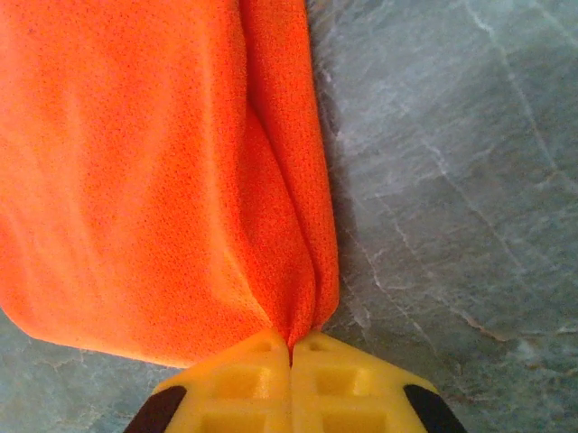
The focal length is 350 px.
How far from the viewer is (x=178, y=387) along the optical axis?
63 millimetres

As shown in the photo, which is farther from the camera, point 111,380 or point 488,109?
point 111,380

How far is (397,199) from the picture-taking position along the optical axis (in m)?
0.078

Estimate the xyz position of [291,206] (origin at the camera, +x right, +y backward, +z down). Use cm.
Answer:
(0.0, -8.4, -0.2)

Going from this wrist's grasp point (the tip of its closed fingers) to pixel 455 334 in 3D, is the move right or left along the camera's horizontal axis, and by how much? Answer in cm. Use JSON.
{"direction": "right", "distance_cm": 3.6}

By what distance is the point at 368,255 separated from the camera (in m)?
0.085

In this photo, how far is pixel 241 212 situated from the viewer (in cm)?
8.4

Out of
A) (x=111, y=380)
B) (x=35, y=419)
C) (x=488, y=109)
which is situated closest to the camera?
(x=488, y=109)

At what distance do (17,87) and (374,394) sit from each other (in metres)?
0.152

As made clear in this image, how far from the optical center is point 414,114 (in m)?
0.072

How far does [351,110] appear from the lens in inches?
3.10

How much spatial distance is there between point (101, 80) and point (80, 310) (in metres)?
0.096

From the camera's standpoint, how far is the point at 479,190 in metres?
0.069

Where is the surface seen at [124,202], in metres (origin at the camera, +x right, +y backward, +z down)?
(-0.054, -0.112, -0.004)

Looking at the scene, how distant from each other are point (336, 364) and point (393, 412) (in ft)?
0.054

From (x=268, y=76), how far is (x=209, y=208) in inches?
1.47

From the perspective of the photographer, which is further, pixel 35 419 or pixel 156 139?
pixel 35 419

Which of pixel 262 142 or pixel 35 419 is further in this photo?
pixel 35 419

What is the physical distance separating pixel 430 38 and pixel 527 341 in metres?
0.063

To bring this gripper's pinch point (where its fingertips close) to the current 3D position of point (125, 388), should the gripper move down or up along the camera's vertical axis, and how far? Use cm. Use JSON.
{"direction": "down", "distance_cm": 5.0}

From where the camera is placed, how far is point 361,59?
75 mm

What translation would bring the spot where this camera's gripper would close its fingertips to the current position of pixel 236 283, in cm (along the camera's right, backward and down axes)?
(-1.6, -0.2, -1.6)

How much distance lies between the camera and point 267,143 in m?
0.084

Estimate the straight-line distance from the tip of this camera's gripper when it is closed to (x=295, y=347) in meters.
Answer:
0.015

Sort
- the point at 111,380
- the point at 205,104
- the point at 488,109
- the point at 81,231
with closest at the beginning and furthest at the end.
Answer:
1. the point at 488,109
2. the point at 205,104
3. the point at 81,231
4. the point at 111,380

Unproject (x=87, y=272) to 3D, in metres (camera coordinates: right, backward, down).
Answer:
(-0.080, -0.136, 0.023)

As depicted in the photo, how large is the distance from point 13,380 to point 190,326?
0.837 ft
